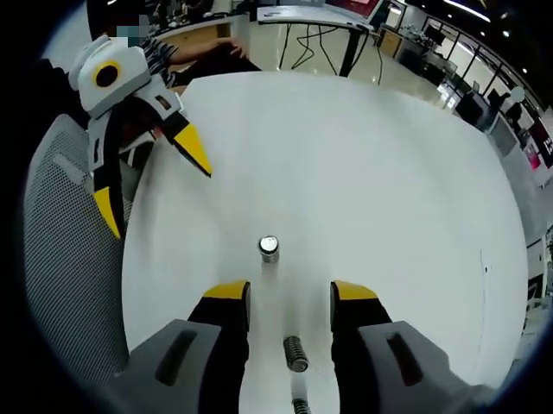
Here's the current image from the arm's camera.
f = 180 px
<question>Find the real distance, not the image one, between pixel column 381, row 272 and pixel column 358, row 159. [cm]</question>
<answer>~15.4 centimetres.</answer>
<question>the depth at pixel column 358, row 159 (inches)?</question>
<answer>~9.3 inches.</answer>
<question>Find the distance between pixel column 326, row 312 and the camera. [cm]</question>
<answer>~15.2 centimetres.</answer>
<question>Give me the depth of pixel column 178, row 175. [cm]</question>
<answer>~21.1 centimetres.</answer>
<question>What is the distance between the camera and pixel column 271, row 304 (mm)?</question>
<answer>~155 millimetres.</answer>
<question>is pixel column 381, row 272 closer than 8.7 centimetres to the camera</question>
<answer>No.</answer>
